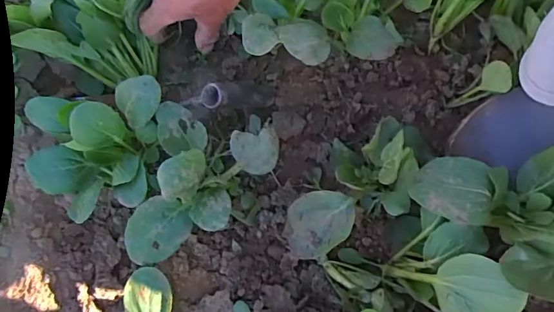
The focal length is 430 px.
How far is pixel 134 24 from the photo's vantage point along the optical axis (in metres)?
0.426

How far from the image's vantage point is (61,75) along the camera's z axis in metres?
0.495

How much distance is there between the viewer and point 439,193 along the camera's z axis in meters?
0.361

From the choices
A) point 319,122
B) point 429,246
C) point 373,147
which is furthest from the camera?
point 319,122

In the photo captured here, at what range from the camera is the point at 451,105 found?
45.8 centimetres

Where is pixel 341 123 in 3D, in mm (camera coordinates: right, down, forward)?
(69, -35, 461)

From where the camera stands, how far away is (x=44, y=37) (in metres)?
0.414

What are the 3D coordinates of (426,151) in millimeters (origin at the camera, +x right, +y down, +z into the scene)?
(157, -5, 446)

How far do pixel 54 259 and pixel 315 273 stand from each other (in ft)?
0.886

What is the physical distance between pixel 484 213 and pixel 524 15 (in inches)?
8.78

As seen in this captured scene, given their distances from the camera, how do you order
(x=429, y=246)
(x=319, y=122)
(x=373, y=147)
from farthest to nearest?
(x=319, y=122) > (x=373, y=147) > (x=429, y=246)

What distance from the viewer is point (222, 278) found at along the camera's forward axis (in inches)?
17.33

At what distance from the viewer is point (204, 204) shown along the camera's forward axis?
394 mm

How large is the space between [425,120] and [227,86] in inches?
8.43

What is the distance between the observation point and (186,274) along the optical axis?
43.9 centimetres

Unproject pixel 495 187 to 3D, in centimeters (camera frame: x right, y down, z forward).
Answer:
(18.5, 2.6, 36.1)

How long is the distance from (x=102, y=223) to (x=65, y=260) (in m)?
0.052

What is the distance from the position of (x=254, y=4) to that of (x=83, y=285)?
1.097 ft

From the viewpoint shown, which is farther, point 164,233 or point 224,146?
point 224,146

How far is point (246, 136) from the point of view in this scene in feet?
1.312

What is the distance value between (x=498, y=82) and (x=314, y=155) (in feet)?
0.630

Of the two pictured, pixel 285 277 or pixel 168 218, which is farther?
pixel 285 277

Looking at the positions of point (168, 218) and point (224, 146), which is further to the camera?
point (224, 146)
